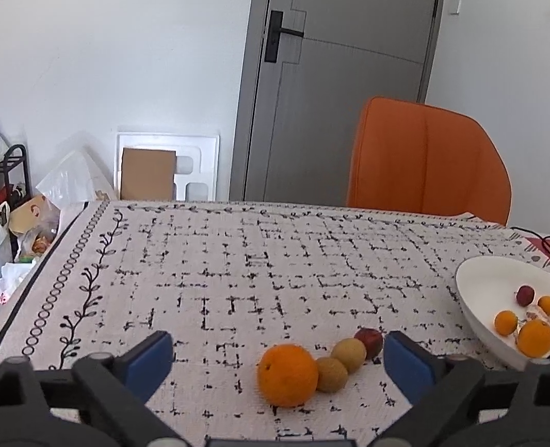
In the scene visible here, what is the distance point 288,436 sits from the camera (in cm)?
21.8

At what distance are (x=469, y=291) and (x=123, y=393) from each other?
37.2cm

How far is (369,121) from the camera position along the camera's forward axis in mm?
771

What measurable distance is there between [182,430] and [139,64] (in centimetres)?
161.4

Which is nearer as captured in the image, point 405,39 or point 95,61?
point 95,61

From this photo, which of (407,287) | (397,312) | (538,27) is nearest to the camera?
(397,312)

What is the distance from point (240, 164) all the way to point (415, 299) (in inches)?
57.51

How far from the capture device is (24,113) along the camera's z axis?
146.8 cm

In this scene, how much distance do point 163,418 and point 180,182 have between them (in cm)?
157.9

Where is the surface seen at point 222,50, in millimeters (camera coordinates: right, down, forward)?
(-226, -746, 1529)

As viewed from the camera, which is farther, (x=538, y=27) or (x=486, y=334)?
(x=538, y=27)

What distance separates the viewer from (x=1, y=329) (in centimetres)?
25.0

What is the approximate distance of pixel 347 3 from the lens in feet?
4.916

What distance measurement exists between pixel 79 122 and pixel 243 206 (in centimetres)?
139.7

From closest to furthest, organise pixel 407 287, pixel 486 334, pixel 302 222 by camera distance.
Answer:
pixel 486 334
pixel 407 287
pixel 302 222

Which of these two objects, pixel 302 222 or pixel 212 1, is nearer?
pixel 302 222

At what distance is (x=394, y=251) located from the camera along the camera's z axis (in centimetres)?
46.3

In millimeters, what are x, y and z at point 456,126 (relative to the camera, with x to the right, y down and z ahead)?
(459, -253, 878)

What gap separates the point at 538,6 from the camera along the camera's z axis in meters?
0.942

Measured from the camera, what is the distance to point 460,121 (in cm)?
88.6

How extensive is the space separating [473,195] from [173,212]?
74.4cm

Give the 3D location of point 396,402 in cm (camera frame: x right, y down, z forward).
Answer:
(8.9, 13.1, 25.0)

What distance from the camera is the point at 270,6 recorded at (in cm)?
146.3
